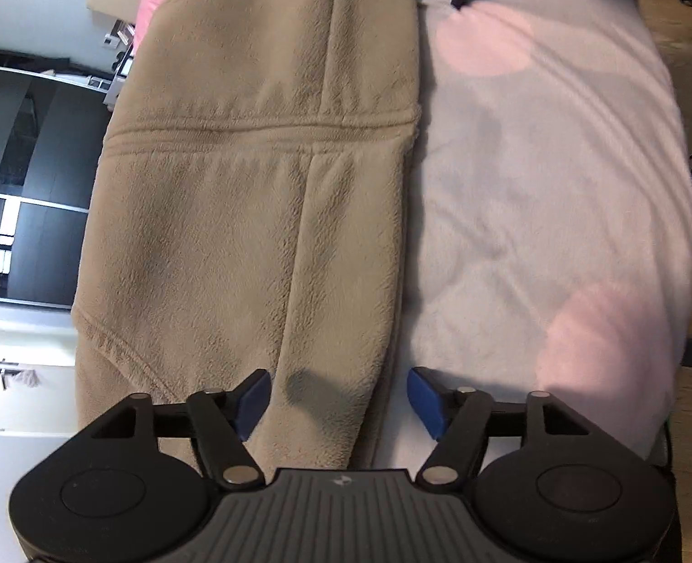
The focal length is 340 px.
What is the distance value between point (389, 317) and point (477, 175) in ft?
0.22

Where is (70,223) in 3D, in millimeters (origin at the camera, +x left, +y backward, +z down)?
(1935, -1771, -433)

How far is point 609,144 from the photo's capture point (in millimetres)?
87

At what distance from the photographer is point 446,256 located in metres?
0.13

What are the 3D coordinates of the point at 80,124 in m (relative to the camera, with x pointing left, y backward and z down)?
(1.883, -1.657, -1.146)

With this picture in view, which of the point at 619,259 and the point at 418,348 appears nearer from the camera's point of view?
the point at 619,259

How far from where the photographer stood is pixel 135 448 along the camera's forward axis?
2.32 inches

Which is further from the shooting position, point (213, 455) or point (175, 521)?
point (213, 455)

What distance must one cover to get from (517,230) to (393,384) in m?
0.08

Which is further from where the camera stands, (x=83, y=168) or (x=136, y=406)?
(x=83, y=168)

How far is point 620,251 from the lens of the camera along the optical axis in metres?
0.08

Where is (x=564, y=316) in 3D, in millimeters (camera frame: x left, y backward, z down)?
(-74, -97, 11)

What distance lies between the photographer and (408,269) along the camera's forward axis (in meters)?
0.14

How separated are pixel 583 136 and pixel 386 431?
0.15 m

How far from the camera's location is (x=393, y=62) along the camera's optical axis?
148 millimetres

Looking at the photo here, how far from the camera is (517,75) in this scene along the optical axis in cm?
11.3

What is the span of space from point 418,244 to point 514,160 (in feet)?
0.17

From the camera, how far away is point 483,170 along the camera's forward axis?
12.2 centimetres

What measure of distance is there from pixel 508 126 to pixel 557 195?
0.120 feet

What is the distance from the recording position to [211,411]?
8.4 cm

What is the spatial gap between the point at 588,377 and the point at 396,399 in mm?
81

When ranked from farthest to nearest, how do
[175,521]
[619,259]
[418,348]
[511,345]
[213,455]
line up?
[418,348] > [511,345] > [619,259] > [213,455] > [175,521]

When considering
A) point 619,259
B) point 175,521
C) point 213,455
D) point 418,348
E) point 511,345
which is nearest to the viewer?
point 175,521
